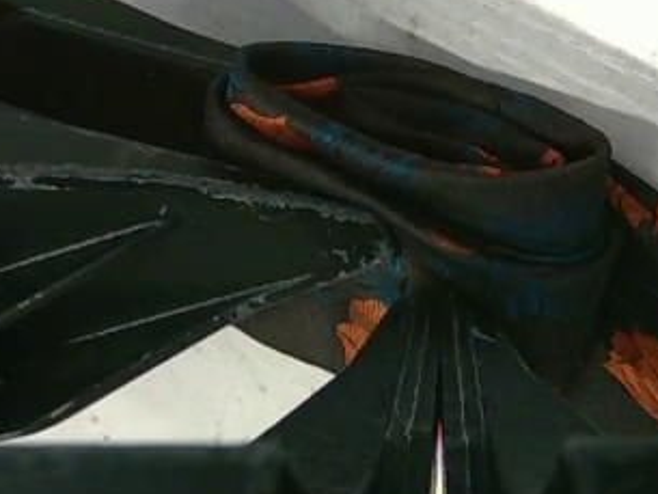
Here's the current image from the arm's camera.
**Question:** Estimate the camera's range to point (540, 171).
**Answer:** Approx. 12.9 cm

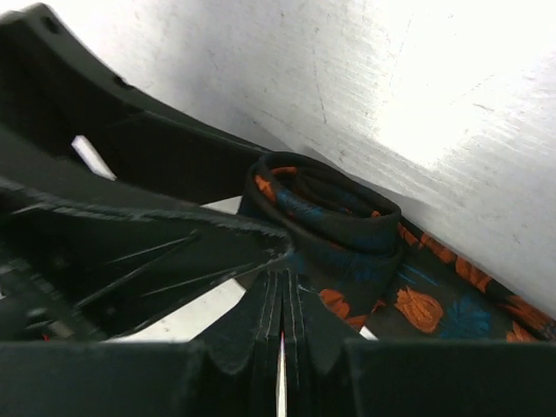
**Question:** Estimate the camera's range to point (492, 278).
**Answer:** Approx. 15.5 cm

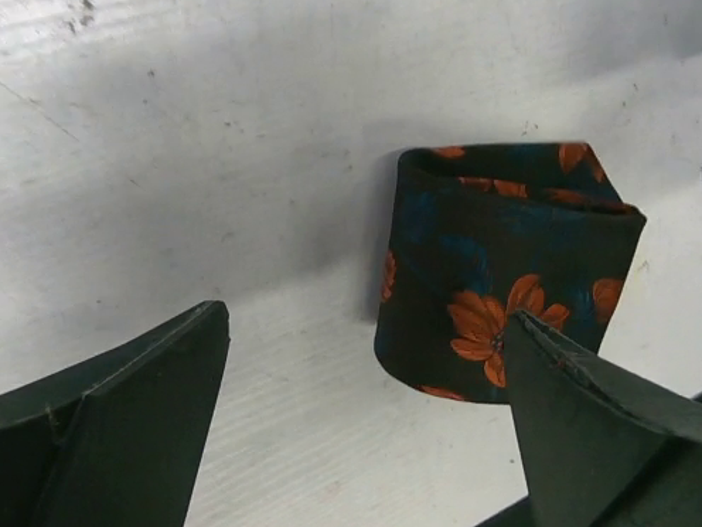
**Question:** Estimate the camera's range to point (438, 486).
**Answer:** Approx. 26.5 cm

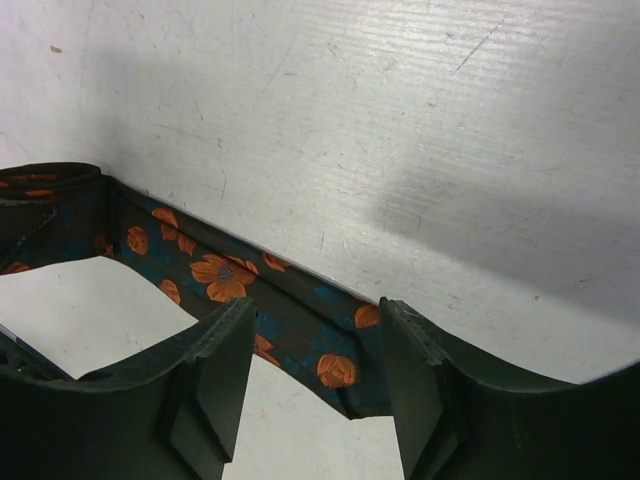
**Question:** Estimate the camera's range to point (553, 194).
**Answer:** Approx. 14.7 cm

